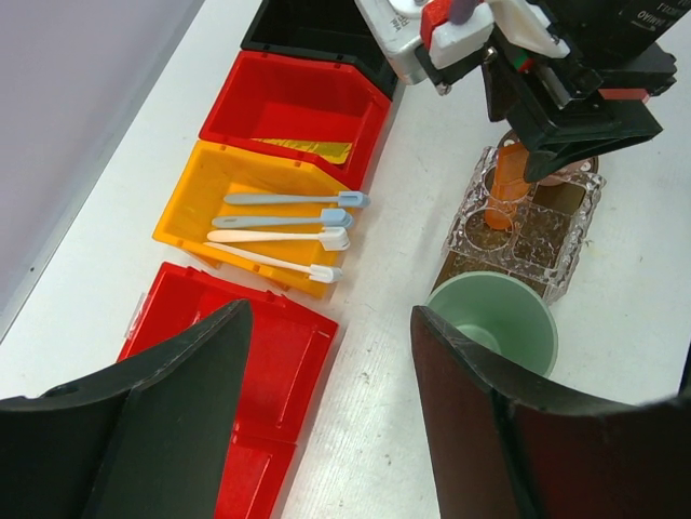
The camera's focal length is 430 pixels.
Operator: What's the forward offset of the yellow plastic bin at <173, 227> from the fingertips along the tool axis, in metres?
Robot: 0.227 m or so.
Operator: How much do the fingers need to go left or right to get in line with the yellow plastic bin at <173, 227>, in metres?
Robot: For the yellow plastic bin at <173, 227>: 0.176 m to the left.
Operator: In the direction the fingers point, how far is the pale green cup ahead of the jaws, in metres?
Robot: About 0.099 m, forward only.
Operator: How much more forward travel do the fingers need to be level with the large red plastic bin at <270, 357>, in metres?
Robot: Around 0.127 m to go.
